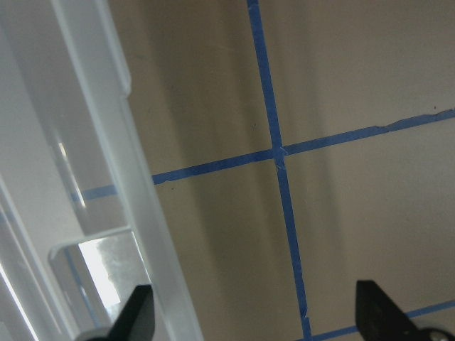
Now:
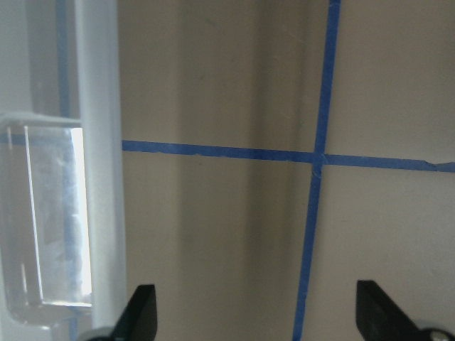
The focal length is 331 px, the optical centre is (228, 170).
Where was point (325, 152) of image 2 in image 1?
[283, 145]
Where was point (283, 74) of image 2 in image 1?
[223, 86]
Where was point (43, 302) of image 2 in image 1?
out of view
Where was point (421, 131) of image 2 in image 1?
[365, 101]
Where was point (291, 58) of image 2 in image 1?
[227, 68]
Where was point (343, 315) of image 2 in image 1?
[339, 279]
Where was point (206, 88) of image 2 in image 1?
[156, 119]
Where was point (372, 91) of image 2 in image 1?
[310, 77]
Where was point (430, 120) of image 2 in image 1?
[370, 88]
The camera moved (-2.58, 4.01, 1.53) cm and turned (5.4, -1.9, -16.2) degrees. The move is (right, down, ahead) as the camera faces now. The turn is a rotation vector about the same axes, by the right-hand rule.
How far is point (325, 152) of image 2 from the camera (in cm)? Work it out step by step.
Same point in image 1: (283, 145)
Lens distortion: small
Corrected for the turn = (283, 145) rotated by (-5.4, 1.9, 16.2) degrees = (295, 194)
Shift in y = 194 - 152 = 42 px
Pixels from centre = 194 - 170 = 24 px
Depth = (focal length * move down - pixels from centre * move ahead) / shift = (331 * 4.01 - 24 * 1.53) / 42 = (1327.31 - 36.72) / 42 = 1290.59 / 42 = 30.7 cm
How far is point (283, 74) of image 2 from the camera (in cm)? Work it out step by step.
Same point in image 1: (223, 86)
Lens distortion: small
Corrected for the turn = (223, 86) rotated by (-5.4, 1.9, 16.2) degrees = (253, 121)
Shift in y = 121 - 74 = 47 px
Pixels from centre = 121 - 170 = -49 px
Depth = (focal length * move down - pixels from centre * move ahead) / shift = (331 * 4.01 - (-49) * 1.53) / 47 = (1327.31 - (-74.97)) / 47 = 1402.28 / 47 = 29.8 cm
